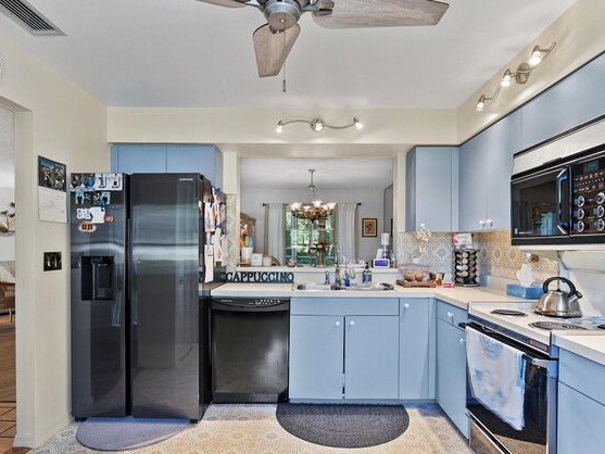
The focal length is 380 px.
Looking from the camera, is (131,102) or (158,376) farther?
(131,102)

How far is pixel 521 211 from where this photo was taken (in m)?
2.23

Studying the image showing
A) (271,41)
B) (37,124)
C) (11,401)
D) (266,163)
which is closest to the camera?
(271,41)

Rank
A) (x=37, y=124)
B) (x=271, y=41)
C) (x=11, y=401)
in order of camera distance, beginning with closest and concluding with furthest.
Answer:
(x=271, y=41), (x=37, y=124), (x=11, y=401)

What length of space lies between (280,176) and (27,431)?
17.5 feet

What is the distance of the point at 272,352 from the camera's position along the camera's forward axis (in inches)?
116

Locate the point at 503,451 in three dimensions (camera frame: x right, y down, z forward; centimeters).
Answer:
(102, 115, 193)

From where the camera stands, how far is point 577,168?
1741mm

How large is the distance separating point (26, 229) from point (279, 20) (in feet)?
6.84

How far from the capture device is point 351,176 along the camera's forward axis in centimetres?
689

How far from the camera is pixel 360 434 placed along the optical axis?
2529 mm

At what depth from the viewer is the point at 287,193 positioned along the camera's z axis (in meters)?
8.59

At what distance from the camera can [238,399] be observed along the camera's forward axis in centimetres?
296

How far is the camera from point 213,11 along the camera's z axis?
6.40 ft

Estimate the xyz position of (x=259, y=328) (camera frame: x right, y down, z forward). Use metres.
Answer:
(-0.34, 0.79, 2.95)

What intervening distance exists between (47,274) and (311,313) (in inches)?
72.8

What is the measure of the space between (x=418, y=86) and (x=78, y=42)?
226 centimetres

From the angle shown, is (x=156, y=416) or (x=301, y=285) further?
(x=301, y=285)

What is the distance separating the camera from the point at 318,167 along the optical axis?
6.21 metres

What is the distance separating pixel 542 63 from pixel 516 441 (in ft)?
6.55

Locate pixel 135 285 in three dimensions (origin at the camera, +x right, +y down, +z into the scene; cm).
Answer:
(-120, 42, 271)

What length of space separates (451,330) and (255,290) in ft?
4.80

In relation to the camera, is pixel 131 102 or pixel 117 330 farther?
pixel 131 102
